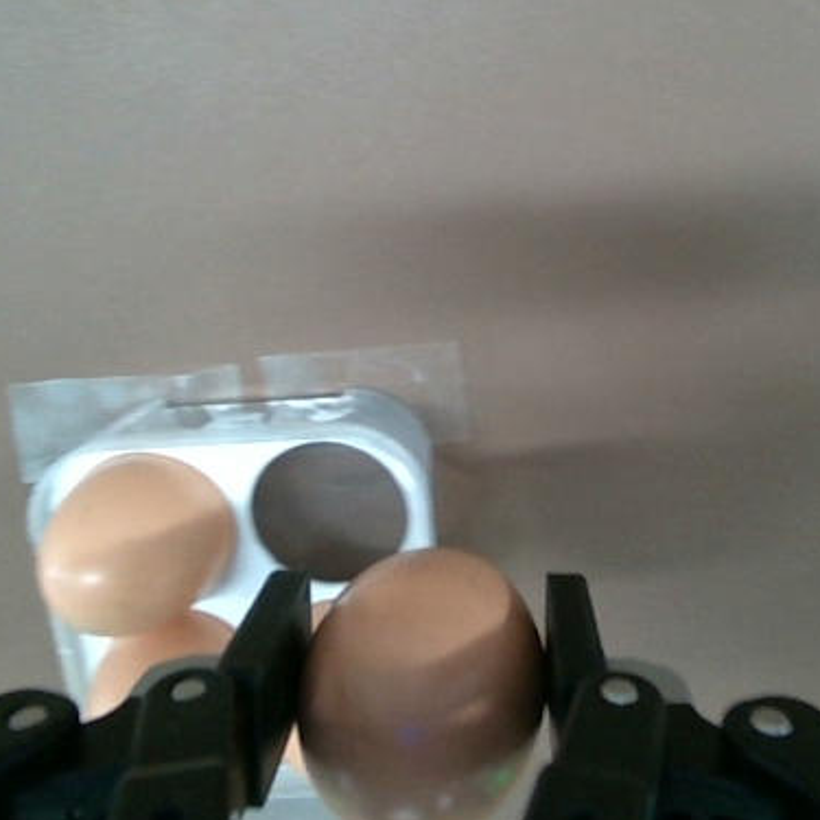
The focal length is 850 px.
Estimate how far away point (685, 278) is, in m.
0.236
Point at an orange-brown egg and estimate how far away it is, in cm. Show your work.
Position in the image: (191, 635)
Edge pixels: (90, 687), (221, 621)
Apparent size = sqrt((221 - 90)^2 + (687 - 621)^2) = 147 px
True size: about 3.6 cm
Distance from the camera = focal length * true size / apparent size = 850 * 3.6 / 147 = 20.8 cm
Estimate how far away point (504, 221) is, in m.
0.232
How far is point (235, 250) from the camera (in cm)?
23.3
